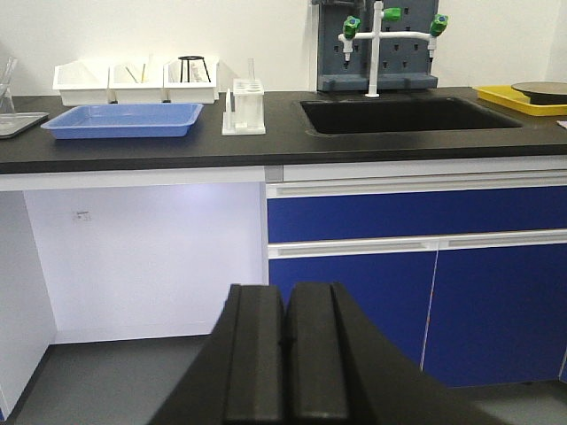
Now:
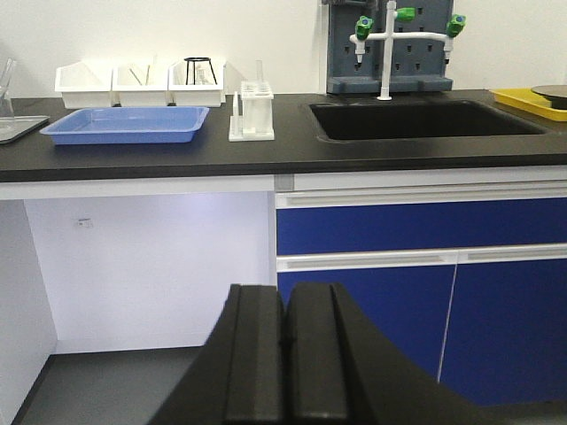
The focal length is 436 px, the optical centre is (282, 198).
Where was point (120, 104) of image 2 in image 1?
[116, 101]
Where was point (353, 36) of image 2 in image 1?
[342, 36]
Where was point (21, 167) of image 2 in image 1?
[24, 159]
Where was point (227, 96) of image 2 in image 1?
[220, 94]
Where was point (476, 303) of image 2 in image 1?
[457, 288]
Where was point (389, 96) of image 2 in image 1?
[377, 94]
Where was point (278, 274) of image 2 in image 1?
[269, 261]
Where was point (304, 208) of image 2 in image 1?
[294, 198]
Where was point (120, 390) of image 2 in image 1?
[118, 378]
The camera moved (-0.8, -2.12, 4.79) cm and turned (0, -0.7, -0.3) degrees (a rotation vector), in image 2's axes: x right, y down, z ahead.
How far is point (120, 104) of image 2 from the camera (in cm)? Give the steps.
Match in image 1: (116, 101)
Lens distortion: small
With the camera's turn undone = (116, 101) rotated by (0, 0.7, 0.3) degrees = (123, 101)
Shift in x = 123 − 120 = 3 px, too small to triangulate
Estimated depth ≈ 131.3 cm
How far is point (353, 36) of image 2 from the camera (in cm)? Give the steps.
Match in image 1: (342, 36)
Lens distortion: small
With the camera's turn undone = (342, 36) rotated by (0, 0.7, 0.3) degrees = (348, 36)
Shift in x = 348 − 353 = -5 px, too small to triangulate
Estimated depth ≈ 123.1 cm
